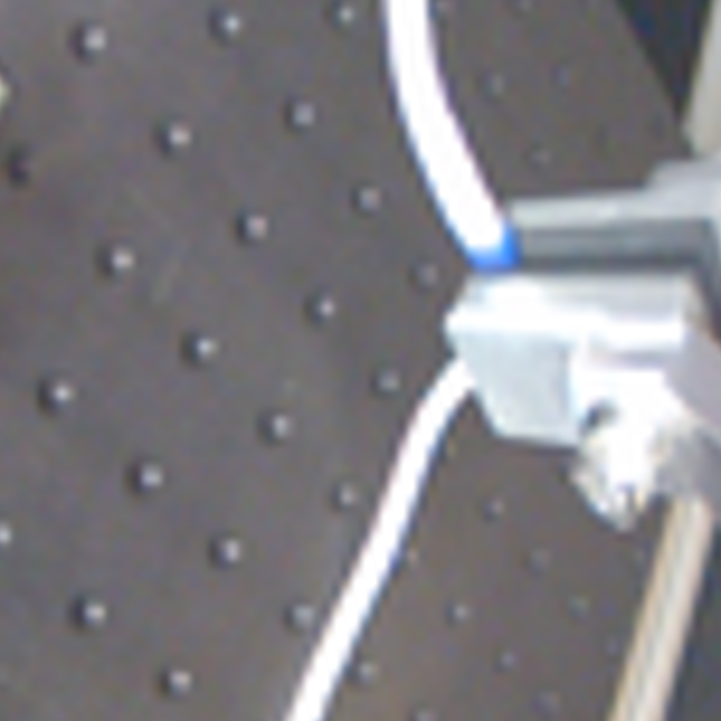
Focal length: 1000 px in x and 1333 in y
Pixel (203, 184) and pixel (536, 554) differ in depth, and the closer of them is pixel (203, 184).
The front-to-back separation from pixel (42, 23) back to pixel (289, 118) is 4.6 centimeters.
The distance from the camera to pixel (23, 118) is 18.9 centimeters.
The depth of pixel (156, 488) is 21.1 centimeters.
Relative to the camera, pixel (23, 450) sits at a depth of 19.1 centimeters.
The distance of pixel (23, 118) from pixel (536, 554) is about 17.9 centimeters.
